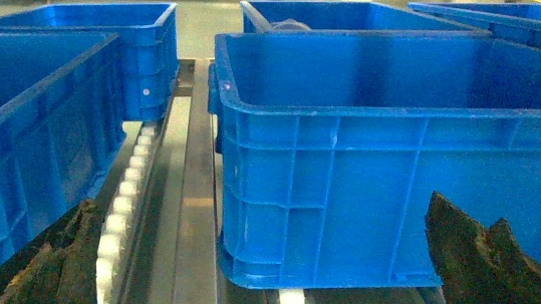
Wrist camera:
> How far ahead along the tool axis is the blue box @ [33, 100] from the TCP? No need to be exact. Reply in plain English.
Measured along the approach axis, the fingertips are short of the blue box @ [33, 100] by 0.21 meters.
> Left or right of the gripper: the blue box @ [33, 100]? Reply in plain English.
In the photo, the blue box @ [33, 100] is found to the left of the gripper.
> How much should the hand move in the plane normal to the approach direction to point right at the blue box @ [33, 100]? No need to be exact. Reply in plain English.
Aligning the claw with the blue box @ [33, 100] in the gripper's own frame takes 0.16 meters to the left and 0.07 meters down.
